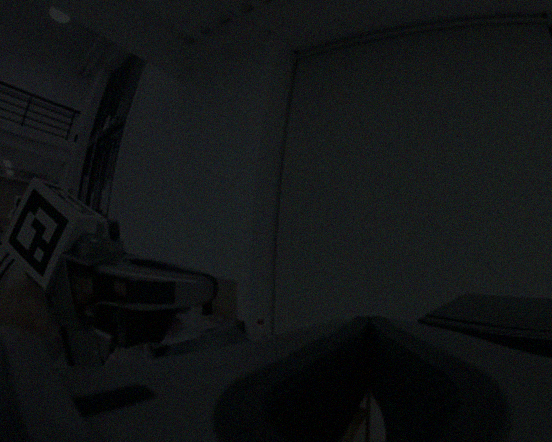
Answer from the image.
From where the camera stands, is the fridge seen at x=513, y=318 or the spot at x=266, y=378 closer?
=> the spot at x=266, y=378
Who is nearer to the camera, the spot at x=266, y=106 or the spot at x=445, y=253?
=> the spot at x=445, y=253
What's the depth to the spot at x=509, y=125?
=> 77.7 centimetres
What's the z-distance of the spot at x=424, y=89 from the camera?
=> 106.3 centimetres
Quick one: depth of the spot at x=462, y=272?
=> 90.9 centimetres
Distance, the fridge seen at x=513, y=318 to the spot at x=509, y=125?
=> 100.7 centimetres
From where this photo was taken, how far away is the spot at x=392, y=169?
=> 115.5 centimetres
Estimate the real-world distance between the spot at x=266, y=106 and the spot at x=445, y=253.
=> 136.0 centimetres
